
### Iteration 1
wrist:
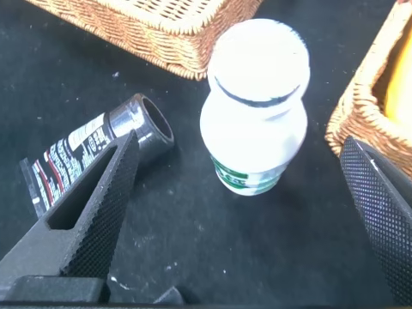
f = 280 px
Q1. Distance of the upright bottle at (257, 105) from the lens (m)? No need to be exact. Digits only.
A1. 0.09


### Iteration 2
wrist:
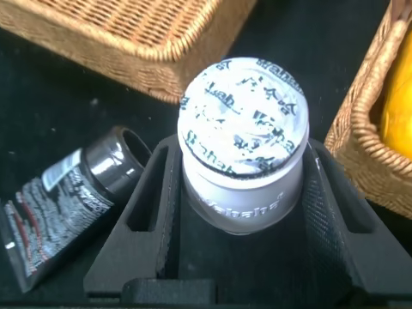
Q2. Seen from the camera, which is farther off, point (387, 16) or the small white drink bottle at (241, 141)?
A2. point (387, 16)

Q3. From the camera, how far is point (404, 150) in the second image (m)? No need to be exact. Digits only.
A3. 0.16

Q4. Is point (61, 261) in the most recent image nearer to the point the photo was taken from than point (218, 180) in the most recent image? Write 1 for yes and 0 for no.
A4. 0

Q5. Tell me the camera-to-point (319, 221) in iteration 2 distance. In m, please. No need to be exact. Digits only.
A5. 0.09

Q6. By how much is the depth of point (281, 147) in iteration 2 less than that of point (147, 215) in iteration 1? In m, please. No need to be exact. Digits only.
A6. 0.14

